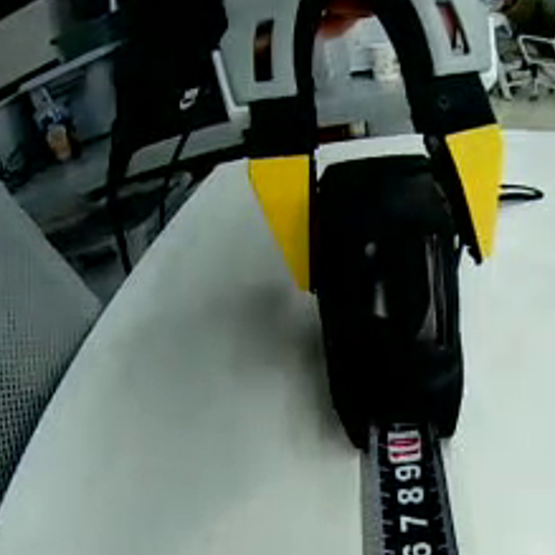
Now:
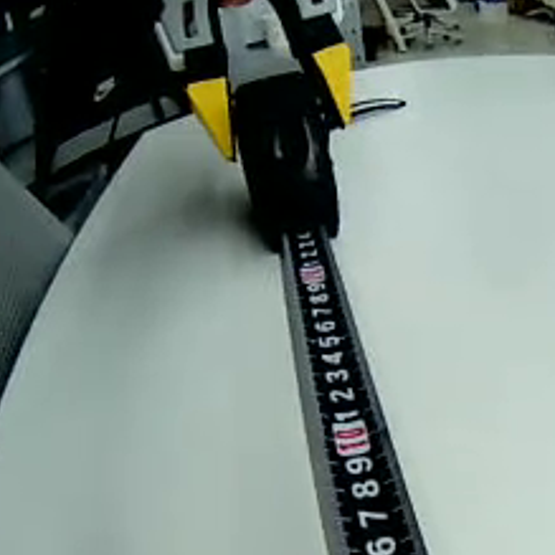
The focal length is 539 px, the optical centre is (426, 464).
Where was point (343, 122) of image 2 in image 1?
[480, 251]
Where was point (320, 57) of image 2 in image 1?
[457, 142]
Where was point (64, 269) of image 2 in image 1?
[79, 363]
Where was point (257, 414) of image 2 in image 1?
out of view
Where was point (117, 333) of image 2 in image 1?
[122, 521]
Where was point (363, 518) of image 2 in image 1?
moved
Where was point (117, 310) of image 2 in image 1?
[127, 474]
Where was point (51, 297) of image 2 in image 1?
[55, 408]
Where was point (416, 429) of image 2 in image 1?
out of view
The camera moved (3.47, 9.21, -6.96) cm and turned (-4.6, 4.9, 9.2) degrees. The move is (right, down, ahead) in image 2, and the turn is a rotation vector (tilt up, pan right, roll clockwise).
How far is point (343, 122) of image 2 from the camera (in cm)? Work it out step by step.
In image 1: (480, 251)
Lens distortion: too large to triangulate
Depth ≈ 23.7 cm
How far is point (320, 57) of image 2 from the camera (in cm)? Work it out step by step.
In image 1: (457, 142)
Lens distortion: too large to triangulate
Depth ≈ 21.4 cm
